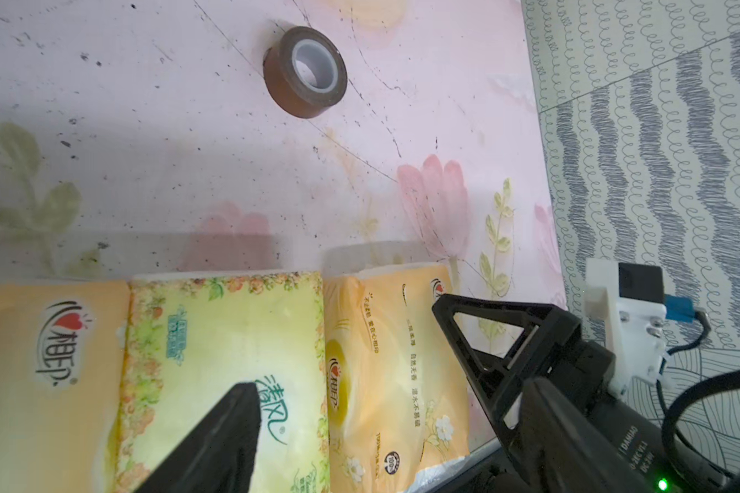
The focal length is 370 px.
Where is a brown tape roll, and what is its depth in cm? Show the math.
Location: (303, 59)
Endpoints: (270, 94), (337, 50)
Apparent size = √((337 - 270)² + (94 - 50)²) = 80 px
True size ≈ 6.0 cm
Depth = focal length × true size / apparent size = 370 × 6.0 / 80 = 27.8 cm
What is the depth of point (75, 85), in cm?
19.3
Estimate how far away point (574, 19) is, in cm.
61.6
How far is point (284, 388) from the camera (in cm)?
18.5
